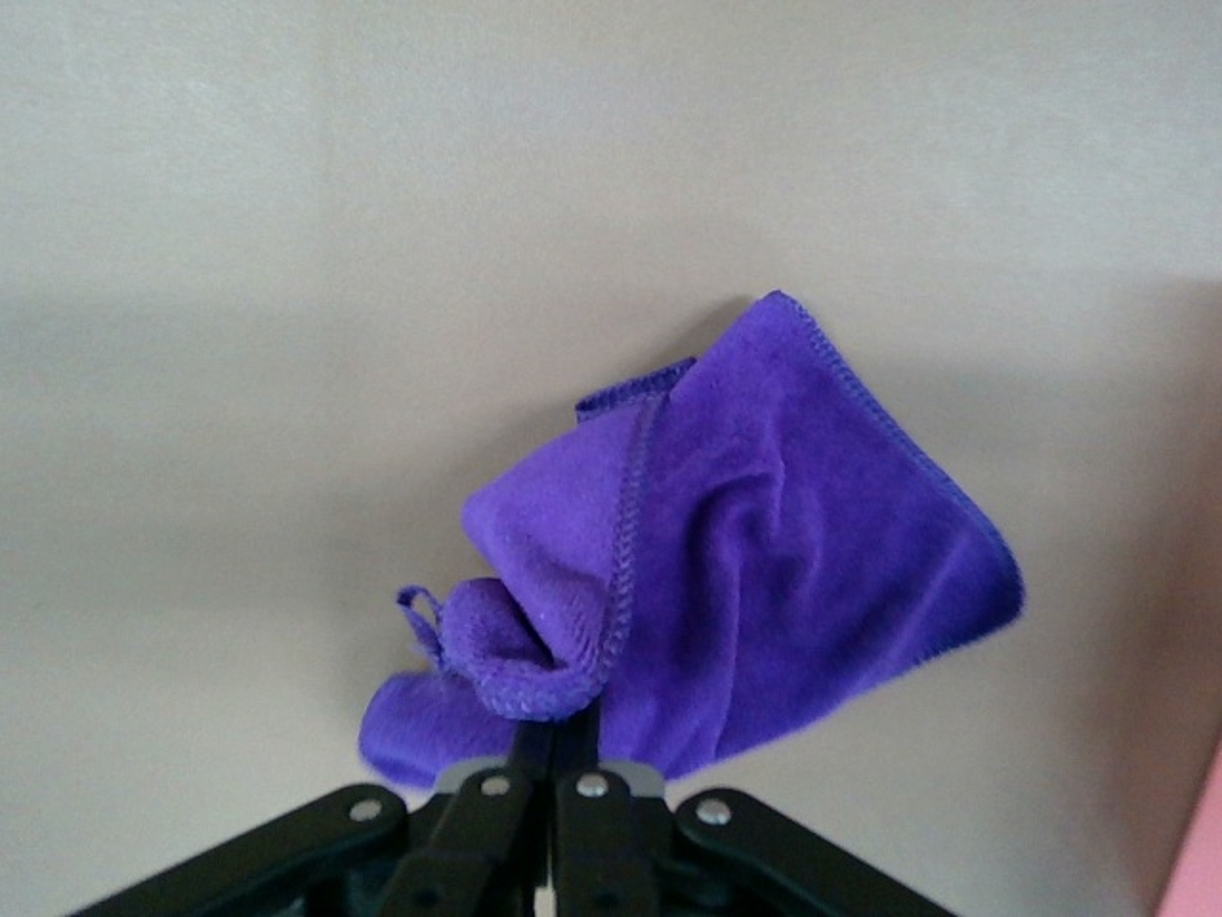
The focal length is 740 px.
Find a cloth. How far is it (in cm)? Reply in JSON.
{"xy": [736, 553], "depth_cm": 23.6}
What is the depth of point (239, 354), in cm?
25.9
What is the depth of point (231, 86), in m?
0.234
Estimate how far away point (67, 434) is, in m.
0.267
